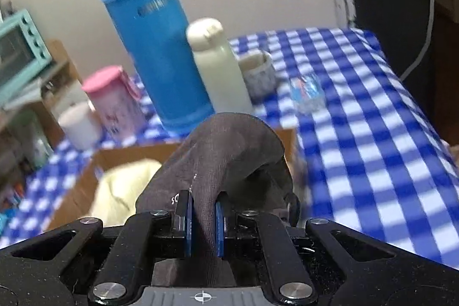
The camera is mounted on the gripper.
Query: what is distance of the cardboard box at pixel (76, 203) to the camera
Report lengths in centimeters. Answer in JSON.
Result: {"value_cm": 46.3}
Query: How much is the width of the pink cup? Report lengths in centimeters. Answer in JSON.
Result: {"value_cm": 9.7}
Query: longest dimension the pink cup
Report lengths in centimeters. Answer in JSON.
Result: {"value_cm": 15.9}
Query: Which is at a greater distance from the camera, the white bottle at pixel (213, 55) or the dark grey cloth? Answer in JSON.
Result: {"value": "white bottle"}
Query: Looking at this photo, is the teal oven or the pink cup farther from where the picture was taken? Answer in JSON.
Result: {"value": "teal oven"}
